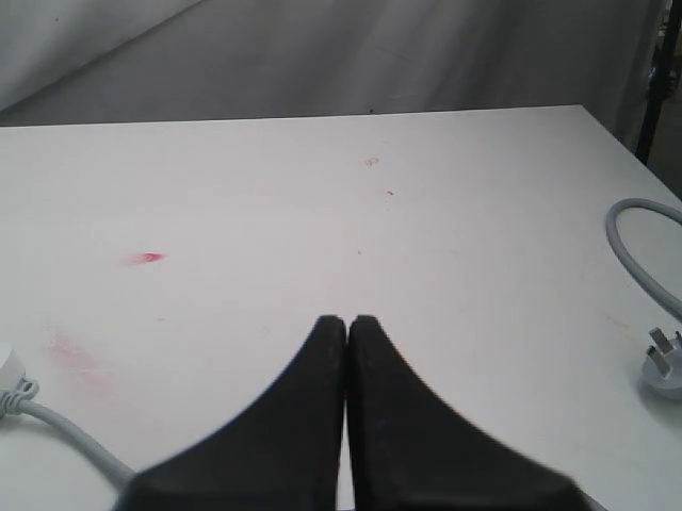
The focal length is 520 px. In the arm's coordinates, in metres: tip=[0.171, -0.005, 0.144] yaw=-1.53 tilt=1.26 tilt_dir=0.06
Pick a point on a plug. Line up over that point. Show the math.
Plug: pixel (662, 369)
Going straight down, the gripper lands: below the image
Offset right in the image: about 0.170 m
Offset up in the image: about 0.109 m
Image right, in the arm's axes = (cos(yaw), sin(yaw)) = (cos(-1.53), sin(-1.53)) = (0.041, -0.999)
Image up, in the arm's axes = (-sin(yaw), cos(yaw)) = (0.999, 0.041)
Move = offset right * image right + offset up * image up = 0.170 * (0.041, -0.999) + 0.109 * (0.999, 0.041) = (0.116, -0.165) m
Target = tip + move = (0.171, -0.005) + (0.116, -0.165) = (0.287, -0.170) m
Distance to move = sqrt(0.116^2 + (-0.165)^2) = 0.202 m
Lined up already (within 0.02 m)? 0.202 >= 0.02, so no
